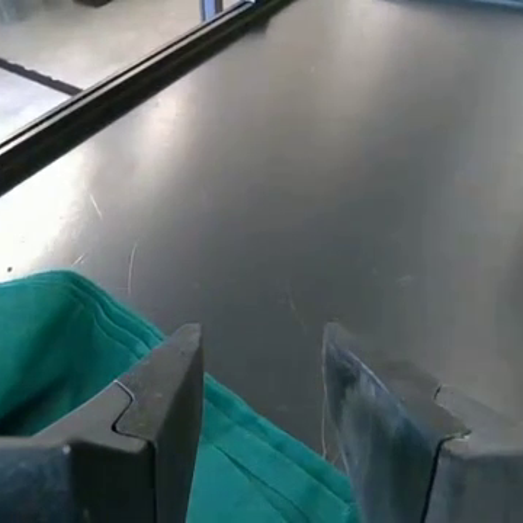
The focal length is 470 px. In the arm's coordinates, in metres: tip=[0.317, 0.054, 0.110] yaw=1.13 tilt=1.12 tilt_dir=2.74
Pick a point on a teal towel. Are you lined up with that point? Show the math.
Teal towel: at (35, 369)
Going straight down, the gripper lands at: (275, 500)
Error right in the image ≈ -0.110 m
Error up in the image ≈ 0.057 m
Image right, in the arm's axes = (cos(yaw), sin(yaw)) = (cos(1.13), sin(1.13)) = (0.427, 0.904)
Image up, in the arm's axes = (-sin(yaw), cos(yaw)) = (-0.904, 0.427)
Move = error right × image right + error up × image up = -0.110 × (0.427, 0.904) + 0.057 × (-0.904, 0.427) = (-0.098, -0.075) m
Target = tip + move = (0.317, 0.054) + (-0.098, -0.075) = (0.219, -0.021) m
Distance to move = √((-0.098)² + (-0.075)²) = 0.123 m
Lined up (within 0.02 m)? 0.123 ≥ 0.02, so no
